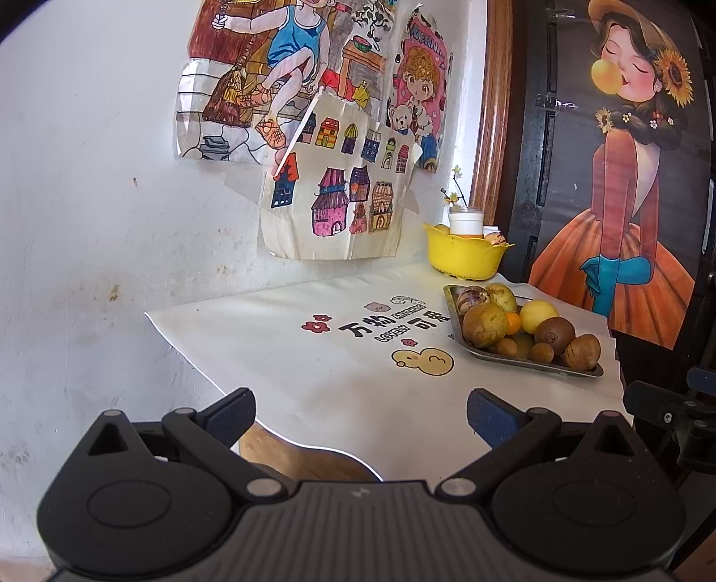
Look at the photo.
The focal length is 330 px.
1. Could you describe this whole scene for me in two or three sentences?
A two-fingered black gripper faces a table with a pale printed cover, where a metal tray holds round fruits and vegetables beside a yellow basket. Colourful drawings of children and little houses hang on the white wall. On the right, a large picture shows a woman in an orange dress and a sunflower hat blowing a bubble.
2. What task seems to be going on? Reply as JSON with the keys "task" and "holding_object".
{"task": "unclear; possibly approaching the tray of produce on the table", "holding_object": false}
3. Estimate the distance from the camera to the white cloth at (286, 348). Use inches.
12.3
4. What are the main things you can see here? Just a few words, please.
Gripper, tray of fruit, yellow basket, table cover, wall drawings, poster
